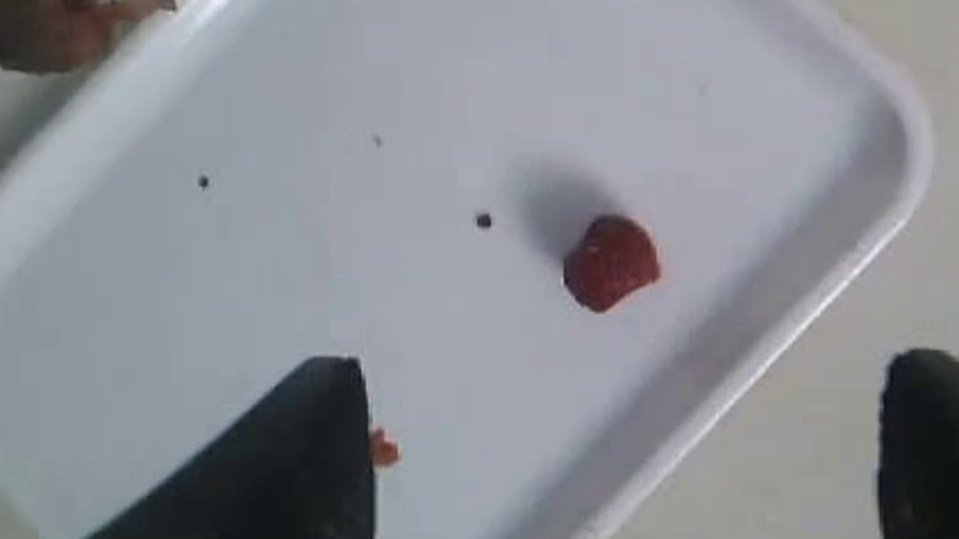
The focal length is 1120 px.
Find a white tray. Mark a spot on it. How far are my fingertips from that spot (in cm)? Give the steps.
Where the fingertips would meet: pixel (631, 438), depth: about 12.0 cm
White tray: pixel (562, 55), depth: about 31.9 cm
Forward = object depth - fingertip depth = 31.9 - 12.0 = 19.9 cm
Right of the fingertips: about -1.7 cm
Down from the fingertips: about -5.3 cm
Straight-line distance = sqrt(forward^2 + right^2 + down^2) = sqrt(19.9^2 + (-1.7)^2 + (-5.3)^2) = 20.7 cm
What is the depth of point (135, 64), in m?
0.330
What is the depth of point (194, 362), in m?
0.326
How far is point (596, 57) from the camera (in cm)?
31.7
